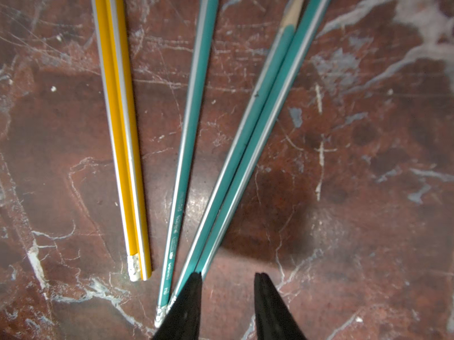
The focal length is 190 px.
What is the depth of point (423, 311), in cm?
10.1
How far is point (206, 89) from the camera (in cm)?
9.3
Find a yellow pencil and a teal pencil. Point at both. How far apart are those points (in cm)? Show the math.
Yellow pencil: pixel (109, 20), depth: about 9.0 cm
Teal pencil: pixel (261, 138), depth: about 9.0 cm
Difference in the image plane: about 8.8 cm
Depth difference = 9.0 - 9.0 = 0.0 cm
Total distance = sqrt(difference in the image plane^2 + depth difference^2) = sqrt(8.8^2 + 0.0^2) = 8.8 cm
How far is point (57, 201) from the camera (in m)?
0.13
